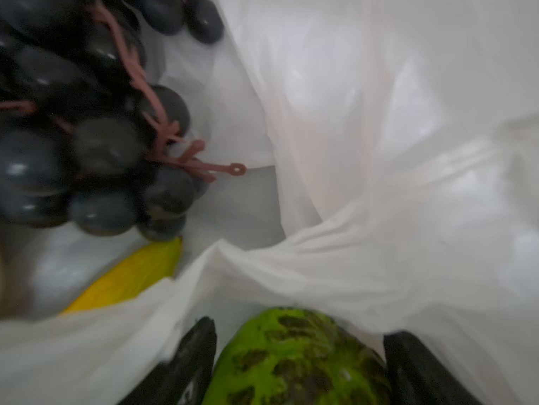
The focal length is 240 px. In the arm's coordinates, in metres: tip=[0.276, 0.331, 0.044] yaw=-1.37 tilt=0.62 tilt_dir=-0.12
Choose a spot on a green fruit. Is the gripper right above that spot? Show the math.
Green fruit: pixel (291, 359)
Going straight down, the gripper lands at: (299, 328)
Error right in the image ≈ -0.008 m
Error up in the image ≈ 0.003 m
Image right, in the arm's axes = (cos(yaw), sin(yaw)) = (cos(-1.37), sin(-1.37)) = (0.199, -0.980)
Image up, in the arm's axes = (-sin(yaw), cos(yaw)) = (0.980, 0.199)
Move = error right · image right + error up · image up = -0.008 · (0.199, -0.980) + 0.003 · (0.980, 0.199) = (0.001, 0.008) m
Target = tip + move = (0.276, 0.331) + (0.001, 0.008) = (0.277, 0.339) m
Distance to move = √(0.001² + 0.008²) = 0.008 m
Lined up (within 0.02 m)? 0.008 < 0.02, so yes
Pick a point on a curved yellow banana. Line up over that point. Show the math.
Curved yellow banana: pixel (149, 264)
Going straight down, the gripper lands at: (299, 328)
Error right in the image ≈ -0.063 m
Error up in the image ≈ 0.022 m
Image right, in the arm's axes = (cos(yaw), sin(yaw)) = (cos(-1.37), sin(-1.37)) = (0.199, -0.980)
Image up, in the arm's axes = (-sin(yaw), cos(yaw)) = (0.980, 0.199)
Move = error right · image right + error up · image up = -0.063 · (0.199, -0.980) + 0.022 · (0.980, 0.199) = (0.009, 0.066) m
Target = tip + move = (0.276, 0.331) + (0.009, 0.066) = (0.285, 0.397) m
Distance to move = √(0.009² + 0.066²) = 0.067 m
Lined up to begin with (within 0.02 m)? 0.067 ≥ 0.02, so no
